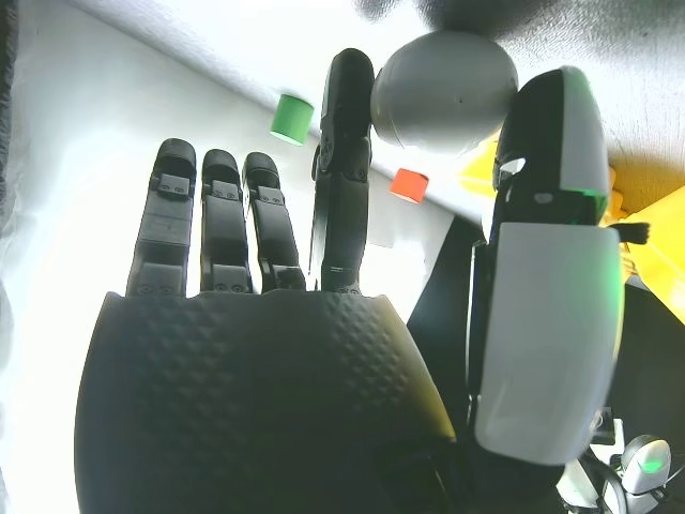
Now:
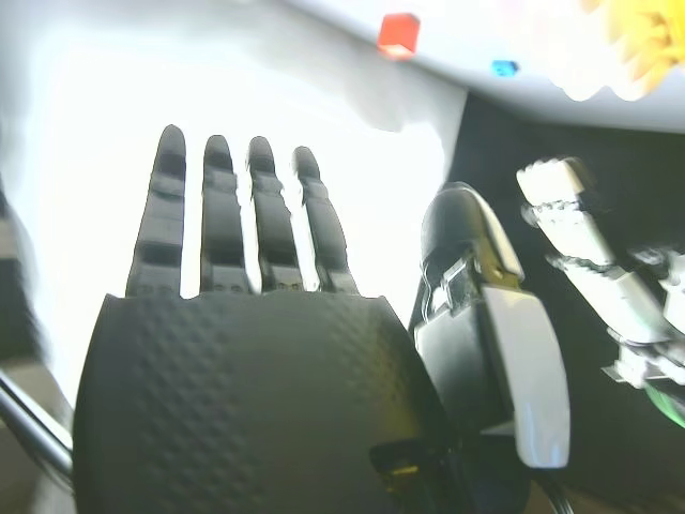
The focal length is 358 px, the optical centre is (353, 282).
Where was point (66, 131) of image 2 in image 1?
[78, 219]
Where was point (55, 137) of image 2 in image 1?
[65, 224]
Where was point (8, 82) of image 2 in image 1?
[33, 172]
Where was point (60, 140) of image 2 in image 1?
[69, 227]
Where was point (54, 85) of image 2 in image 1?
[77, 179]
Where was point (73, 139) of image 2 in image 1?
[82, 227]
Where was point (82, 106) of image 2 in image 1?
[100, 200]
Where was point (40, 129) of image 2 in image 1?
[52, 215]
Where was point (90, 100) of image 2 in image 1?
[108, 195]
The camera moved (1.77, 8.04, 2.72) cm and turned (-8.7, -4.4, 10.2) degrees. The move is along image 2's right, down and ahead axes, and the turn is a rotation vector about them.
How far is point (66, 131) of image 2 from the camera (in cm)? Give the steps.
Match in image 1: (78, 219)
Lens distortion: too large to triangulate
Depth by eye ≈ 34.8 cm
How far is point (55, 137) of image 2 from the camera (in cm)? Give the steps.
Match in image 1: (65, 224)
Lens distortion: too large to triangulate
Depth by eye ≈ 34.5 cm
